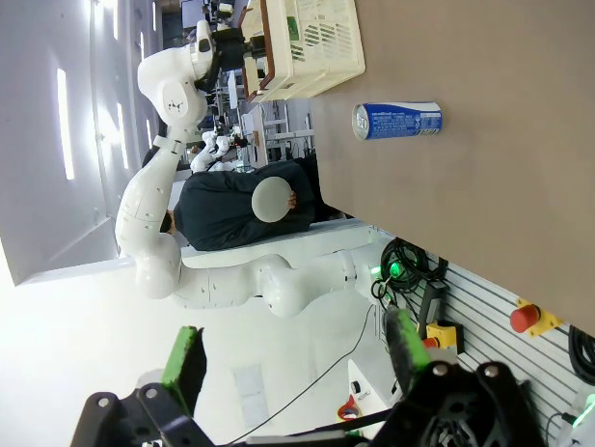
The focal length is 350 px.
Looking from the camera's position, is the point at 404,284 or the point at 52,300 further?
the point at 52,300

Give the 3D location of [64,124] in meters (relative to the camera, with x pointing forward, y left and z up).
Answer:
(2.725, 2.229, 0.958)

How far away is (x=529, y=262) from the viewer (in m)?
0.366

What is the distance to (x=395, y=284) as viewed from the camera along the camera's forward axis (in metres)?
0.892

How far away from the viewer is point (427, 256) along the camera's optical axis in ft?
2.750

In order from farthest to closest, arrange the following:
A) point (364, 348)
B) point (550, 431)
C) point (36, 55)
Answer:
point (36, 55)
point (364, 348)
point (550, 431)

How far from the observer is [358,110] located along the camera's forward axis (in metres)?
0.477

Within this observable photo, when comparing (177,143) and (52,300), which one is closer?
(177,143)

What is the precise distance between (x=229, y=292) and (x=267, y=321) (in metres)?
1.019

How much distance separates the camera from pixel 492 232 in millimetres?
428

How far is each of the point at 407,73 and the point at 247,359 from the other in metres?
1.743

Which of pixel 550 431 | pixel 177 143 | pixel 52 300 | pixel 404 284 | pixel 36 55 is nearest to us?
pixel 550 431

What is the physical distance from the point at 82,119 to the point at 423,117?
379.2 centimetres

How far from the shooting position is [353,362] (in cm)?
117.3

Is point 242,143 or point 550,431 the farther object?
point 242,143

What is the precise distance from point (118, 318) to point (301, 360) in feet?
3.554

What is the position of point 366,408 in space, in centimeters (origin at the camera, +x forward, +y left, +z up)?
(105.7, -23.6, -62.9)

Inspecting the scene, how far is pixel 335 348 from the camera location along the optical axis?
194.2 cm

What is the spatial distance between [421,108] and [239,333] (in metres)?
1.640

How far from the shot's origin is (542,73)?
29.1cm

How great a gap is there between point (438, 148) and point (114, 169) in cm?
426.1

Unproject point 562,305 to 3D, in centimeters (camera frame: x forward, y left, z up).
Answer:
(31.6, -30.9, -9.4)

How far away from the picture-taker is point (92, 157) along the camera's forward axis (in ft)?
11.022
